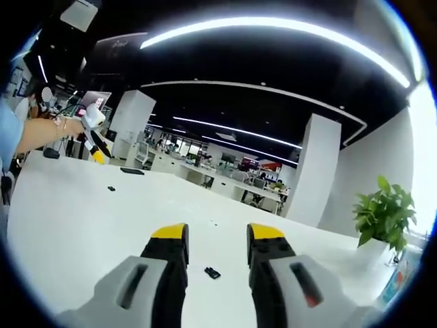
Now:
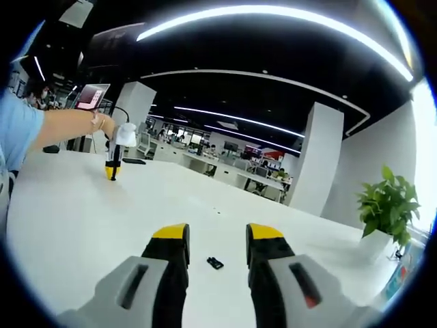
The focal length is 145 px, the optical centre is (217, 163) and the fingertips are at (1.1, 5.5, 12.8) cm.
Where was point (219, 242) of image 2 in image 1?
[217, 252]
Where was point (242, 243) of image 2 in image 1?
[243, 244]
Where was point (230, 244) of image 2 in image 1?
[228, 253]
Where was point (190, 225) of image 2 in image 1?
[189, 225]
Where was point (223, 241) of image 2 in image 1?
[221, 251]
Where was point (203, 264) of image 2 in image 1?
[200, 273]
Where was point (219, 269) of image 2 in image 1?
[217, 278]
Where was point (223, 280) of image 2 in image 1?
[221, 288]
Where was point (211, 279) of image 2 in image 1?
[209, 287]
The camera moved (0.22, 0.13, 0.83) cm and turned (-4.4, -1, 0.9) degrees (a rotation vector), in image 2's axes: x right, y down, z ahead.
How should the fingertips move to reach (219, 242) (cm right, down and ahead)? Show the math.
Same point in image 1: (217, 252)
Lens distortion: too large to triangulate
Depth by eye ~ 31.5 cm
Right of the camera ~ 0.5 cm
Down from the camera ~ 19.3 cm
Offset = (right, down, depth) - fingertips = (0.5, 19.3, 31.5) - (1.1, 5.5, 12.8) = (-0.6, 13.8, 18.7) cm
If I closed now, would that point be between the fingertips? no
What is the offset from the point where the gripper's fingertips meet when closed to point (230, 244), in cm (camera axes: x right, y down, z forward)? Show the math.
Same point in image 1: (228, 253)
Lens distortion: too large to triangulate
Depth by eye ~ 32.0 cm
Right of the camera ~ 3.2 cm
Down from the camera ~ 20.1 cm
Offset = (right, down, depth) - fingertips = (3.2, 20.1, 32.0) - (1.1, 5.5, 12.8) = (2.1, 14.6, 19.2) cm
If I closed now, would that point be between the fingertips? no
